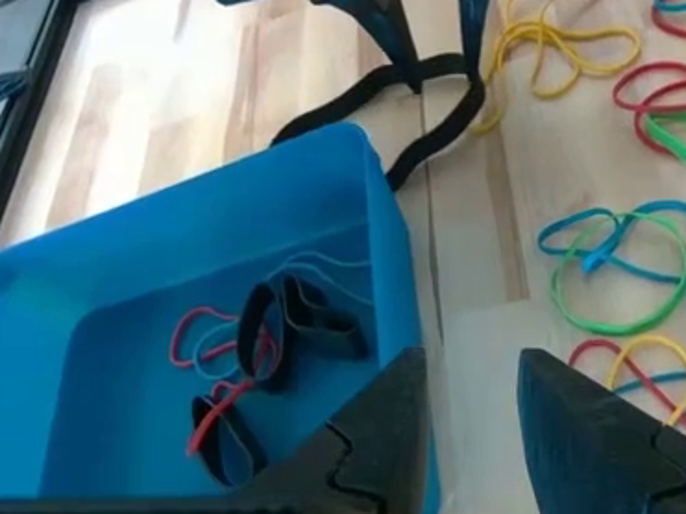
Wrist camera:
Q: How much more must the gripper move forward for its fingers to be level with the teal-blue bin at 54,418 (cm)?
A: Approx. 20.4 cm.
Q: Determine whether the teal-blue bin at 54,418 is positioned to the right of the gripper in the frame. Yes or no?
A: no
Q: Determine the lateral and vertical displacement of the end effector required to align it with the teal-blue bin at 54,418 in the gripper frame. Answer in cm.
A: 22.7 cm to the left, 14.8 cm down.
